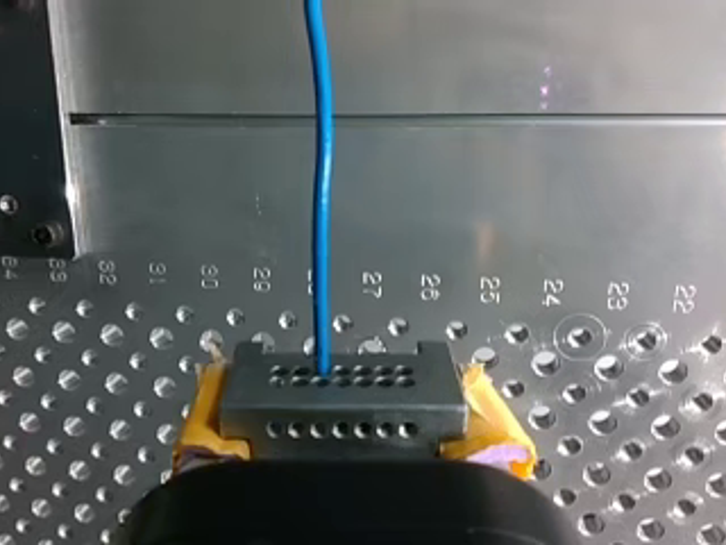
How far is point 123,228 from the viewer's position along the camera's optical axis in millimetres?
246

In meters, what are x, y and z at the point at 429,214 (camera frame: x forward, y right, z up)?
(0.229, 0.022, 0.019)

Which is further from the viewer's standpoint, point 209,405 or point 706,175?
point 706,175

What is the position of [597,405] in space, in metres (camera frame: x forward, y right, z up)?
(0.237, 0.080, -0.045)

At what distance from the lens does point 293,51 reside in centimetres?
22.2

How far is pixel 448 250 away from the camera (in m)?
0.231

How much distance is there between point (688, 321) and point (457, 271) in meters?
0.075

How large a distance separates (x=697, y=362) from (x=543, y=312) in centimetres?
5.1

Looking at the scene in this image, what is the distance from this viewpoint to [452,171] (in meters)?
0.224

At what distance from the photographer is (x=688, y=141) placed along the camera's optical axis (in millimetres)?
212

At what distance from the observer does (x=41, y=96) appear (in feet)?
0.766

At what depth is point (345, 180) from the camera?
23.0 cm

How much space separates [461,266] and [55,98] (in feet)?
0.493

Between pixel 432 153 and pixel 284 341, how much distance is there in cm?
8.5

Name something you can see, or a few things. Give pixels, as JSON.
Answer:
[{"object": "blue cable", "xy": [323, 171]}]

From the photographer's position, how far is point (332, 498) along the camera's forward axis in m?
0.078

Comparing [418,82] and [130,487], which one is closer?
[418,82]

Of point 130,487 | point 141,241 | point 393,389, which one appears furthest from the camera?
point 130,487
